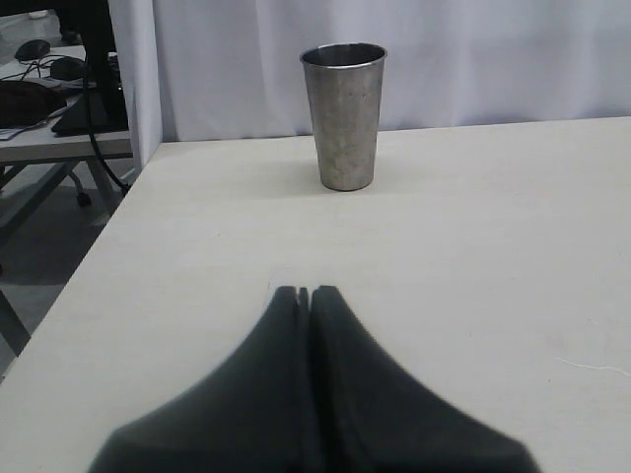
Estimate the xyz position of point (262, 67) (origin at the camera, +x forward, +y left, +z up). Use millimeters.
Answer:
(641, 67, 194)

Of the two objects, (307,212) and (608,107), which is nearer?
(307,212)

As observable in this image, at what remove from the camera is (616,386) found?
315 mm

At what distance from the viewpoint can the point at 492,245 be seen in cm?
45.1

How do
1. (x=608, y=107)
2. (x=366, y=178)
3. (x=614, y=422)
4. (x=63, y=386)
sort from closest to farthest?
(x=614, y=422) < (x=63, y=386) < (x=366, y=178) < (x=608, y=107)

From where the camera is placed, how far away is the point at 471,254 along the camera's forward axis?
0.442 m

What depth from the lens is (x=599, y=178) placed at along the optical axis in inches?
21.00

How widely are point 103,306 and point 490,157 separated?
18.19 inches

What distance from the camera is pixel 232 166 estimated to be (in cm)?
63.4

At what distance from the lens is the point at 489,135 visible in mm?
651

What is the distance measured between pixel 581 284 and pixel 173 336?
0.331 meters

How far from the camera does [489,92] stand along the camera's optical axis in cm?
66.5

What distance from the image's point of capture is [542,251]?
43.8cm

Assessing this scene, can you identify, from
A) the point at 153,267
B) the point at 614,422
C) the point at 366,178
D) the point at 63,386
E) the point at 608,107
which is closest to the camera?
the point at 614,422

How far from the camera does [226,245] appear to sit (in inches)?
19.06

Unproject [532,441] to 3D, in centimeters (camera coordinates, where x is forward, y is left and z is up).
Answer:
(29.0, -12.9, -13.4)

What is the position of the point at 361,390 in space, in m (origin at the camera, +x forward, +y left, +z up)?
(0.073, -0.007, -0.026)

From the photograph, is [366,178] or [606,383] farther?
[366,178]

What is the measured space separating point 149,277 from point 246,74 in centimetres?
32.0

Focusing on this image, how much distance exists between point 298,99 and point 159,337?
1.289 ft

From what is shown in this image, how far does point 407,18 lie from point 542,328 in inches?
16.39

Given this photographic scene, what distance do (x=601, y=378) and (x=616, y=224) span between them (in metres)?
0.197

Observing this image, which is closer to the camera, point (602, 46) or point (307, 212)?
point (307, 212)
